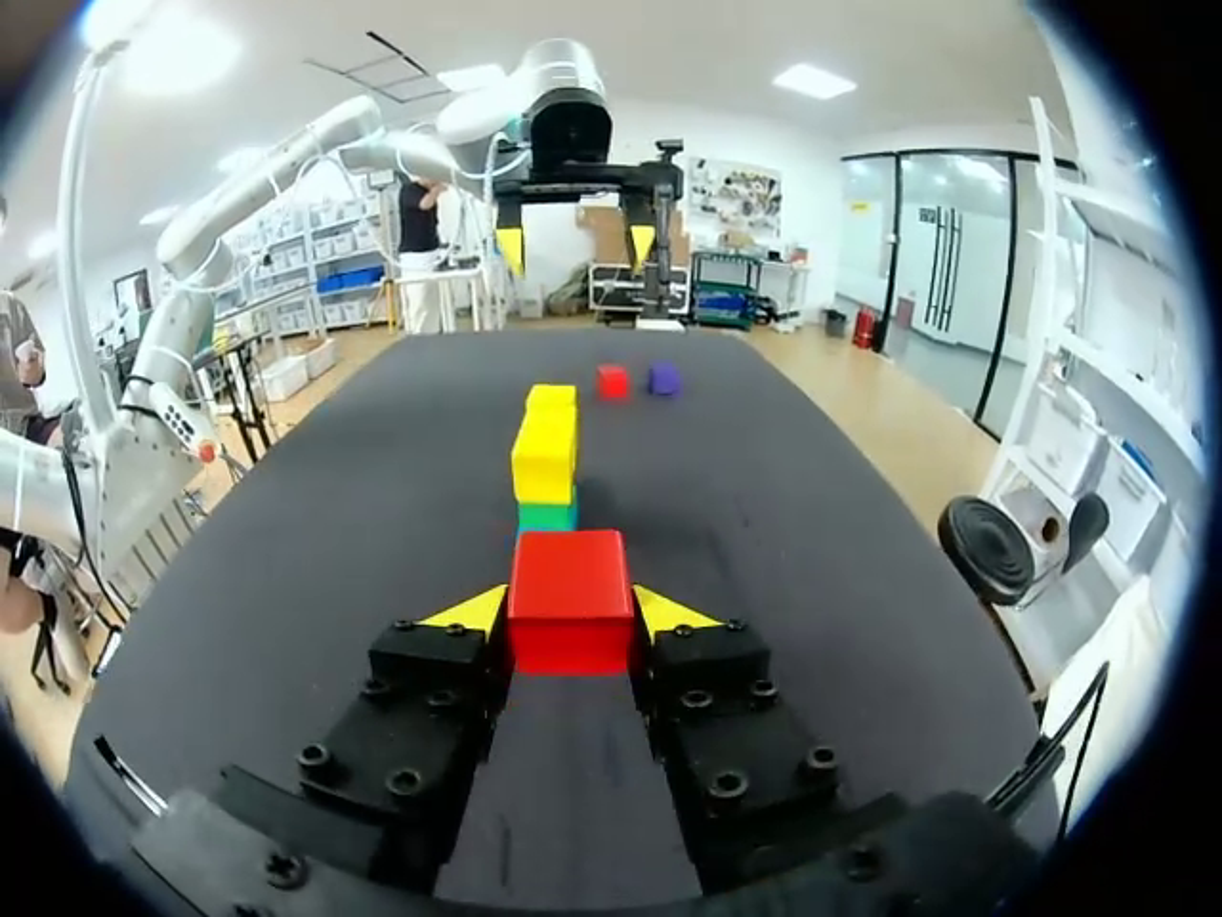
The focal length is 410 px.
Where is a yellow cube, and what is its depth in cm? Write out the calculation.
Position in the image: (545, 447)
Edges: (512, 455), (575, 455)
Apparent size = 575 − 512 = 63 px
True size ≈ 3.3 cm
Distance from the camera = focal length × true size ÷ apparent size = 410 × 3.3 ÷ 63 = 21.5 cm
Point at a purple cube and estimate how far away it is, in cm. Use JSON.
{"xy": [663, 373], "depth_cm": 47.9}
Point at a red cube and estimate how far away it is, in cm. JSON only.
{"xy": [569, 591], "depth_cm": 8.8}
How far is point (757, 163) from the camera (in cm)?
350.0
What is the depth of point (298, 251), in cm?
353.8
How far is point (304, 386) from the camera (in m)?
2.587
